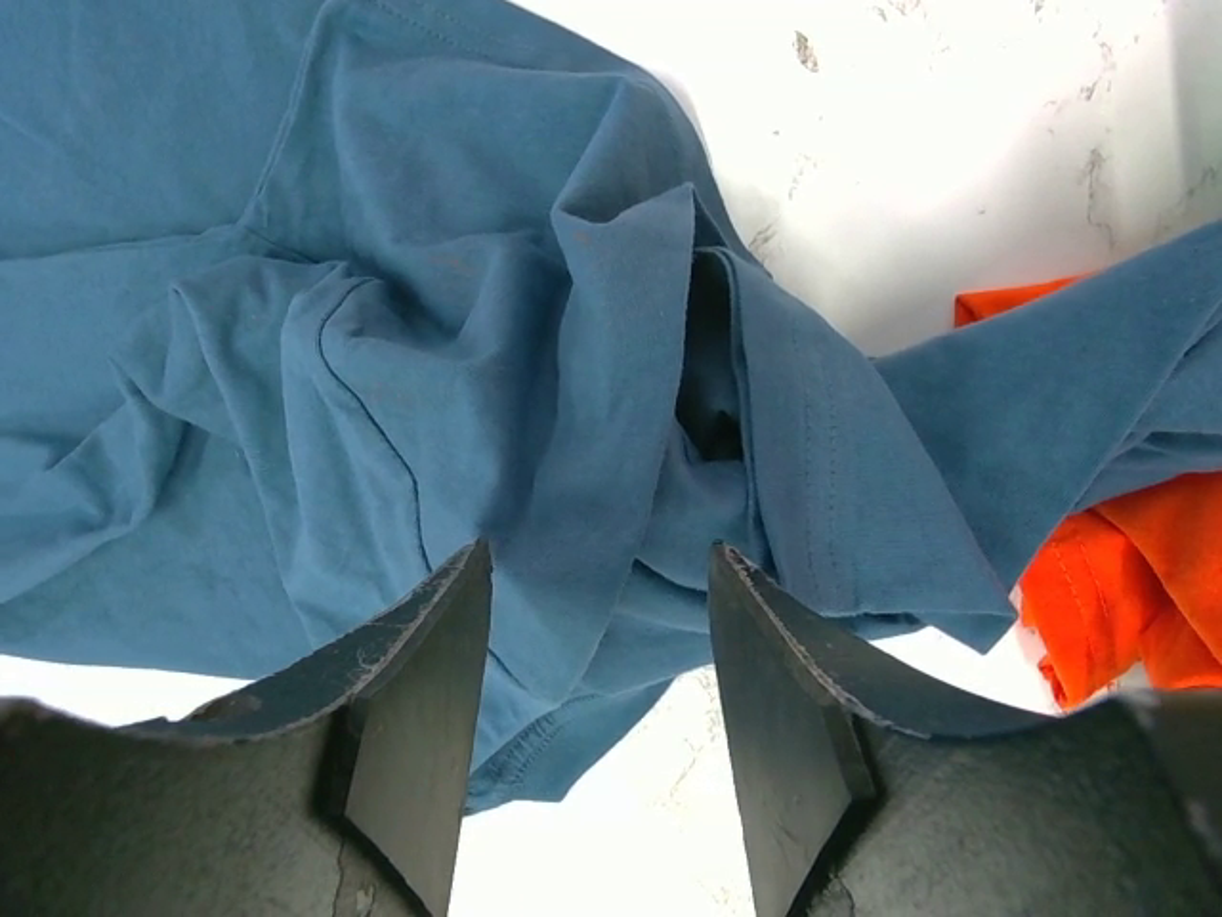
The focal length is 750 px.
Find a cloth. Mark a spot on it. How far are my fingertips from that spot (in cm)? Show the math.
Where the fingertips would meet: pixel (597, 564), depth ≈ 14.9 cm
Cloth: pixel (478, 314), depth ≈ 18.2 cm
Forward = object depth - fingertip depth = 18.2 - 14.9 = 3.3 cm
Right of the fingertips ≈ -3.0 cm
Down from the fingertips ≈ -5.6 cm
Total distance = √(forward² + right² + down²) = √(3.3² + (-3.0)² + (-5.6)²) = 7.2 cm
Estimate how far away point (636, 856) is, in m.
0.27
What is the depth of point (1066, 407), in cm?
15.7
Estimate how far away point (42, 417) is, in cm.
27.7
